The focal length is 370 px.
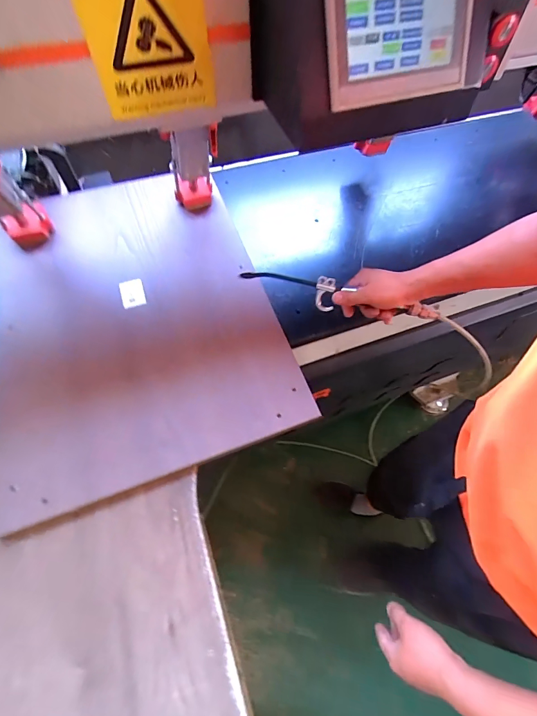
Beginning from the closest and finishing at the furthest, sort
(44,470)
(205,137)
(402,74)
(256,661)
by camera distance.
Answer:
(402,74) < (44,470) < (205,137) < (256,661)

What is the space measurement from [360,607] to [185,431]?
40.02 inches

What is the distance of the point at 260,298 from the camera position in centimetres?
74.1

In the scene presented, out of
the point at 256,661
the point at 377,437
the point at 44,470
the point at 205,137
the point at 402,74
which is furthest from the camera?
the point at 377,437

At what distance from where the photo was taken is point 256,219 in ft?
3.784

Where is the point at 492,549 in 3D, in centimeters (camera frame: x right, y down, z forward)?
(24.2, 20.5, 40.9)

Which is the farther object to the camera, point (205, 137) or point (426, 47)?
point (205, 137)

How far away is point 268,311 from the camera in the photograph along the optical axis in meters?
0.728

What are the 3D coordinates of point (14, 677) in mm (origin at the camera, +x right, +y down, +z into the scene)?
(-298, 372, 481)

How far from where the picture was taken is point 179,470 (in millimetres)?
573

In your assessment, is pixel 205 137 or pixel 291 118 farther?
pixel 205 137

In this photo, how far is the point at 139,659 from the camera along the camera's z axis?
19.24 inches

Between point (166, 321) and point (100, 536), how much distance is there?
354mm

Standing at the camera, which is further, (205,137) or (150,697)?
(205,137)

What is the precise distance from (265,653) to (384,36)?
4.772ft

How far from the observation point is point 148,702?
0.470 metres

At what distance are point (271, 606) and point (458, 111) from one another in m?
1.355

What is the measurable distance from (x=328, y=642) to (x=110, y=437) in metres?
1.032

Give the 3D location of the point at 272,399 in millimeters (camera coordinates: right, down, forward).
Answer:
(7, 66, 625)

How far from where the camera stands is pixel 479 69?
51.8 centimetres

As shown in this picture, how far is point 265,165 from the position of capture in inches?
39.43

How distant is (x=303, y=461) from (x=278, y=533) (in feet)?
0.829

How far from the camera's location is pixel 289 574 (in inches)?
49.60
